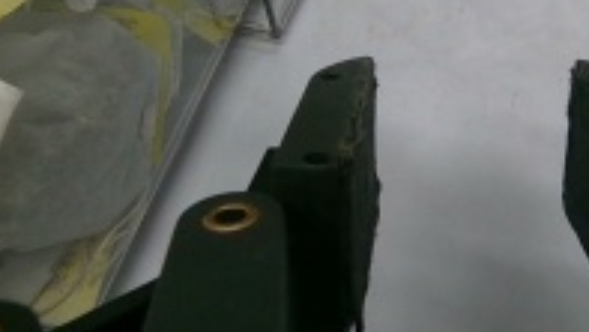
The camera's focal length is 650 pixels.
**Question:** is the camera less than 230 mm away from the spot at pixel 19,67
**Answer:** Yes.

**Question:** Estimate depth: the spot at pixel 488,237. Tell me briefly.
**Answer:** I'd say 124 mm.

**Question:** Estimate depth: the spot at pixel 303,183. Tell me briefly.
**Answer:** 77 mm or so.

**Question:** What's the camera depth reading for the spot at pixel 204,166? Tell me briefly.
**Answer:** 143 mm from the camera.

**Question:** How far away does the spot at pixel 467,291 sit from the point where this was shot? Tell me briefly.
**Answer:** I'd say 120 mm.

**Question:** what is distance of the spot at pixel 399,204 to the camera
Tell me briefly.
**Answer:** Roughly 131 mm from the viewpoint.

